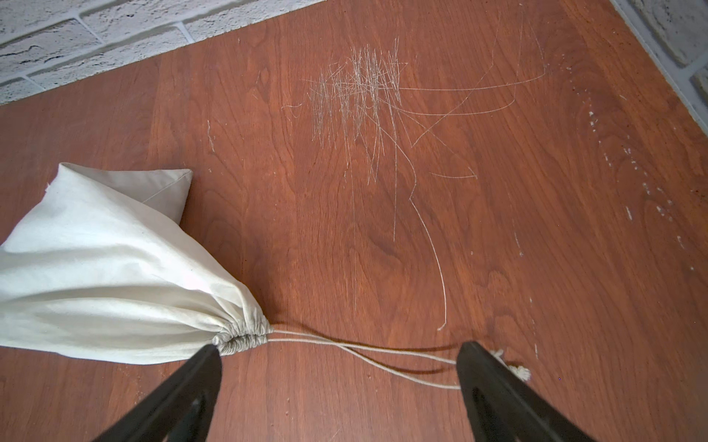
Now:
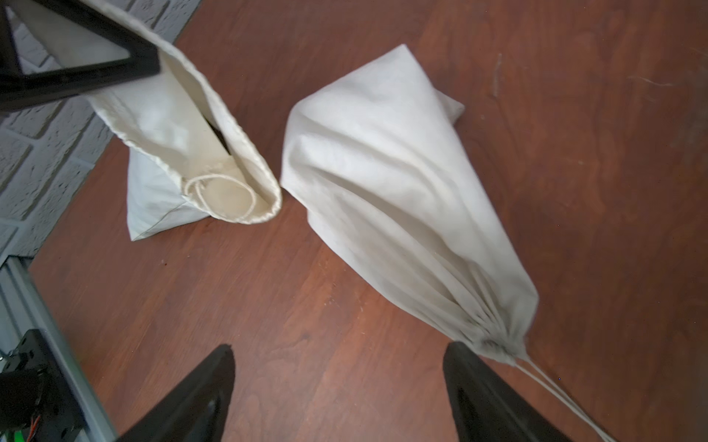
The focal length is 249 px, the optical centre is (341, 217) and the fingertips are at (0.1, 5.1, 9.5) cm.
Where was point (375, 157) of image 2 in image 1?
[79, 257]
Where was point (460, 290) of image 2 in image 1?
[193, 318]
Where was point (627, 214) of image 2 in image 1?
[306, 193]
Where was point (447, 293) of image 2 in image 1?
[184, 326]
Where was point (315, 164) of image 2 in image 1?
[17, 294]
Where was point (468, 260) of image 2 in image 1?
[199, 290]
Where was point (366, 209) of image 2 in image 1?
[80, 307]
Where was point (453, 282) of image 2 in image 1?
[187, 315]
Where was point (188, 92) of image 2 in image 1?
out of view
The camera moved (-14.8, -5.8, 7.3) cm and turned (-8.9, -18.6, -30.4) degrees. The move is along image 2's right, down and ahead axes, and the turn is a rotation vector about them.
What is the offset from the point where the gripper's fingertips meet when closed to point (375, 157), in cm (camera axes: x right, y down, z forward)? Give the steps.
Same point in image 1: (79, 257)
Lens distortion: small
Corrected for the turn = (79, 257) rotated by (8.9, 18.6, 30.4) degrees = (224, 123)
Shift in x = 224 - 375 = -151 px
Pixels from centre = 224 - 341 = -117 px
Depth = (focal length * move right - pixels from centre * move ahead) / shift = (249 * (-14.8) - (-117) * 7.3) / (-151) = (-3685.2 - (-854.1)) / (-151) = -2831.1 / (-151) = 18.7 cm
Right of the camera ≈ 2.6 cm
Down from the camera ≈ -4.2 cm
From the fingertips = (right, down, depth) - fingertips = (2.6, -4.2, 18.7) - (0.1, 5.1, 9.5) = (2.5, -9.3, 9.2) cm
Between the fingers? no
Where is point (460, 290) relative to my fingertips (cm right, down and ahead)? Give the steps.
Same point in image 1: (193, 318)
Lens distortion: small
Corrected for the turn = (193, 318) rotated by (8.9, 18.6, 30.4) degrees = (271, 212)
Shift in x = 271 - 460 = -189 px
Pixels from centre = 271 - 341 = -70 px
Depth = (focal length * move right - pixels from centre * move ahead) / shift = (249 * (-14.8) - (-70) * 7.3) / (-189) = (-3685.2 - (-511)) / (-189) = -3174.2 / (-189) = 16.8 cm
Right of the camera ≈ 8.0 cm
Down from the camera ≈ 4.6 cm
From the fingertips = (right, down, depth) - fingertips = (8.0, 4.6, 16.8) - (0.1, 5.1, 9.5) = (7.9, -0.5, 7.3) cm
Between the fingers? no
